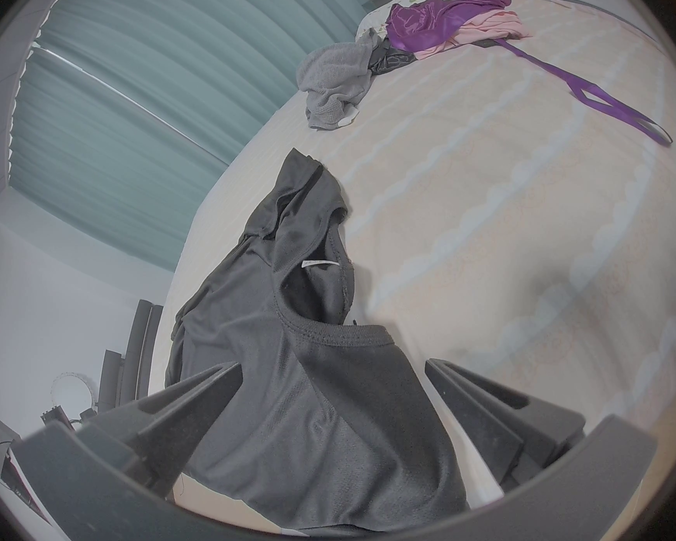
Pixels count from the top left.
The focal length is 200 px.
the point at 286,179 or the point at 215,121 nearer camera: point at 286,179
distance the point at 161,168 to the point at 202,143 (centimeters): 43.2
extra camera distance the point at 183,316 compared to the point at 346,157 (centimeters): 15.3
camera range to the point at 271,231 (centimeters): 27.1
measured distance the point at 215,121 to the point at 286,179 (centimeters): 144.0
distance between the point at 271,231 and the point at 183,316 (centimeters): 35.4
